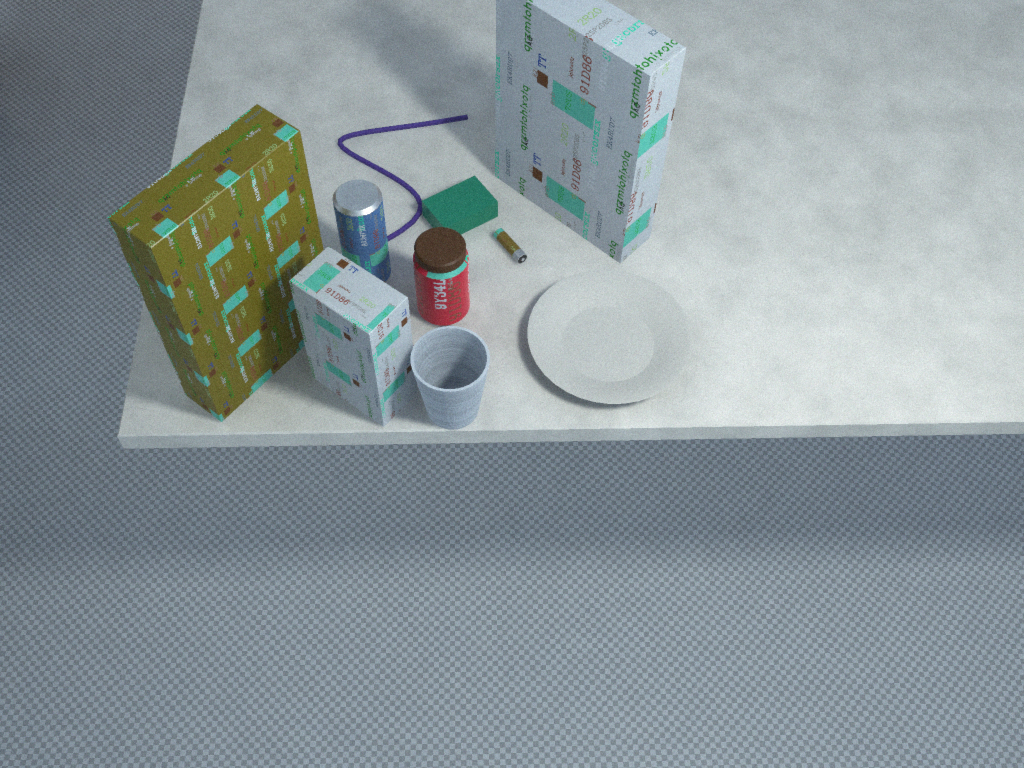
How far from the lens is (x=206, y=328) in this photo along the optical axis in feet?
3.411

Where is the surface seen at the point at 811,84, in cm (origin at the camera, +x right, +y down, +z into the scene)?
(40.5, -40.5, 145.9)

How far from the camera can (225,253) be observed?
1001 mm

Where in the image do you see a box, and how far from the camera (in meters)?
(585, 115), 1.152 meters

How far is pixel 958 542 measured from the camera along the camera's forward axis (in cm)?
200.6

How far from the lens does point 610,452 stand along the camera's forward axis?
82.56 inches

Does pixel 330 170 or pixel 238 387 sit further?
pixel 330 170

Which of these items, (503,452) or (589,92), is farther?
(503,452)

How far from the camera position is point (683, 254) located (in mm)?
1293

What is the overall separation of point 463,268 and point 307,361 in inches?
8.08

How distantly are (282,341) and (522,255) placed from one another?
0.300m

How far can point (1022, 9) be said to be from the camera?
1.553 meters

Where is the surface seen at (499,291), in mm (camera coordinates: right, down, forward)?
(-15, -108, 1258)

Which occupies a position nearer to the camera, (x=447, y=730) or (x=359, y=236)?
(x=359, y=236)

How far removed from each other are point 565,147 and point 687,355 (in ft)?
0.889

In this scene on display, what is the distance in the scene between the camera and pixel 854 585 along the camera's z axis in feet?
6.417

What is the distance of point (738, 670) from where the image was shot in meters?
1.867

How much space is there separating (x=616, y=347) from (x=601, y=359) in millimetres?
24
